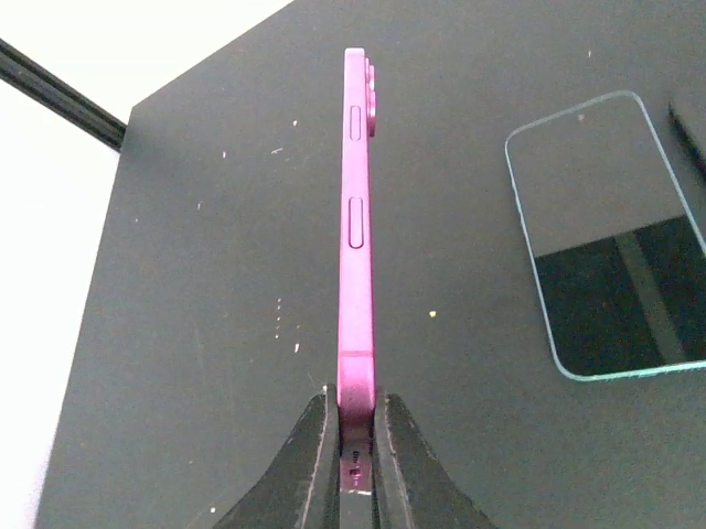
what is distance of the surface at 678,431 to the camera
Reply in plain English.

The surface at 678,431 sits about 17.5 centimeters away.

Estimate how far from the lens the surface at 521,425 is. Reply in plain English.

The surface at 521,425 sits about 20.5 centimeters away.

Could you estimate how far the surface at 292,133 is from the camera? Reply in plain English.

Depth: 37.9 centimeters.

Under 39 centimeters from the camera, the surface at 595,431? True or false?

True.

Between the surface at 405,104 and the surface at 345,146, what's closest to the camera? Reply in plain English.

The closer one is the surface at 345,146.

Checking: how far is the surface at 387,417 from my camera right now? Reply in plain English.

It's 8.1 centimeters away.

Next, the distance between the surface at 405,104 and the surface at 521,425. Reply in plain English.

My estimate is 23.4 centimeters.

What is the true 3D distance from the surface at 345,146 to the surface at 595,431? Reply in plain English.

approx 16.6 centimeters

